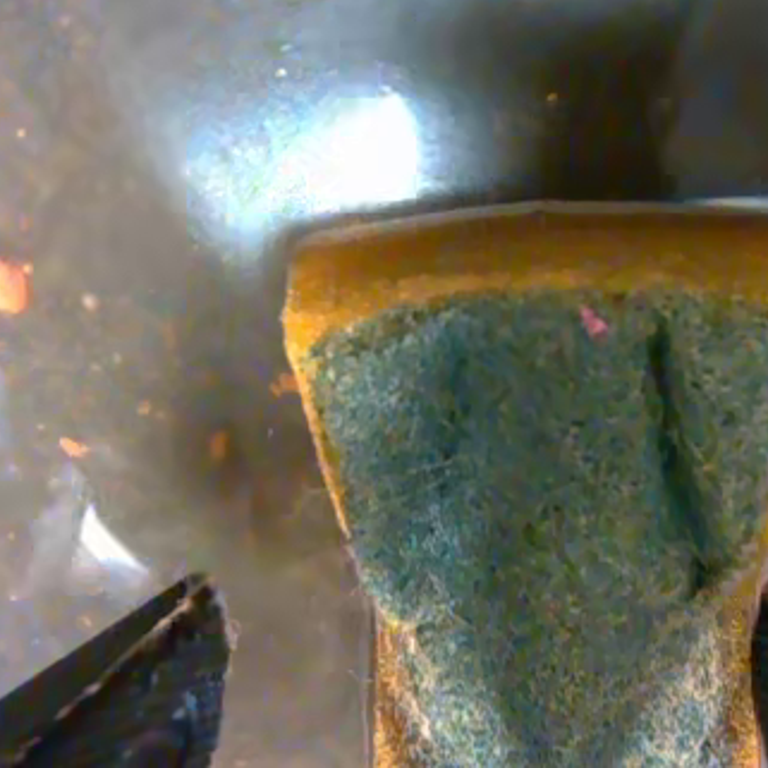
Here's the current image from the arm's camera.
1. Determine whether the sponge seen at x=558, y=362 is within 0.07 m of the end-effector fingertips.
Yes.
